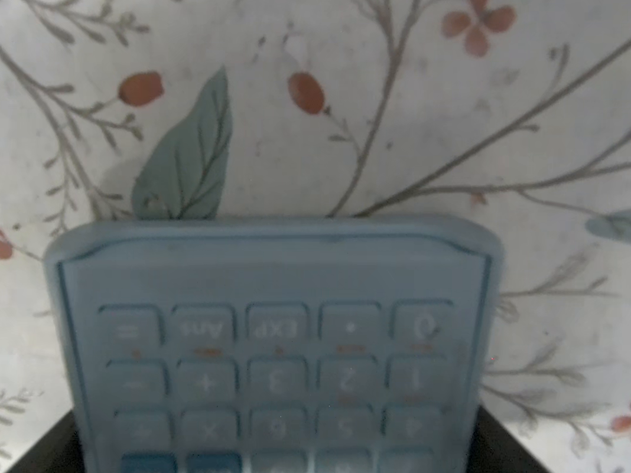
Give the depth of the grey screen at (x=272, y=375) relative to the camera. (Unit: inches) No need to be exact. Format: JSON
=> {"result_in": 3}
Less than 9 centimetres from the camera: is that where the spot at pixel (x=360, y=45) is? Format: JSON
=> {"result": true}
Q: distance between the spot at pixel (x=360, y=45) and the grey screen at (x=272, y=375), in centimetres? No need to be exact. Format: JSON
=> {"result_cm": 6}
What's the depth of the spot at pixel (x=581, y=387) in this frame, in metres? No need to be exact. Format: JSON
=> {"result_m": 0.11}
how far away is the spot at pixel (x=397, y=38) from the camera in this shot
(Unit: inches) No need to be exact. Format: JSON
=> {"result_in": 3}
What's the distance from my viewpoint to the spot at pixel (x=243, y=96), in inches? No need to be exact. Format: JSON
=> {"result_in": 3}
